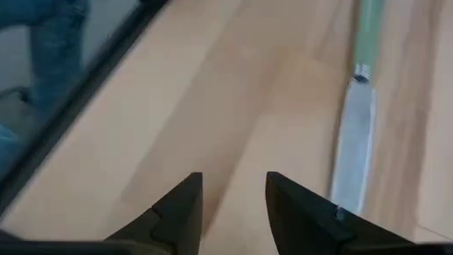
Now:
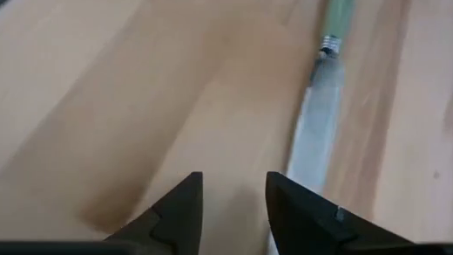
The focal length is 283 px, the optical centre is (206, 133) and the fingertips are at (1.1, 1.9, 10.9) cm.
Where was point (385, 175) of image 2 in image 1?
[427, 183]
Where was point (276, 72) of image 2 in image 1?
[316, 98]
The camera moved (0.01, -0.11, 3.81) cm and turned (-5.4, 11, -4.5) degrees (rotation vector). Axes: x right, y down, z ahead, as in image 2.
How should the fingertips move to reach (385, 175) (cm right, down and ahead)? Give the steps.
Match in image 1: (427, 183)
Lens distortion: small
Without the rotation = (427, 183) rotated by (5.4, -11, 4.5) degrees = (345, 165)
Parallax in x = 345 - 385 = -40 px
Pixels from centre = 345 - 206 = 139 px
Depth = (focal length * move right - pixels from centre * move ahead) / parallax = (283 * 0.01 - 139 * 3.81) / (-40) = (2.83 - 529.59) / (-40) = -526.76 / (-40) = 13.2 cm
Right of the camera ≈ 8.5 cm
Down from the camera ≈ 2.0 cm
Offset = (right, down, depth) - fingertips = (8.5, 2.0, 13.2) - (1.1, 1.9, 10.9) = (7.4, 0.1, 2.3) cm
Between the fingers? no
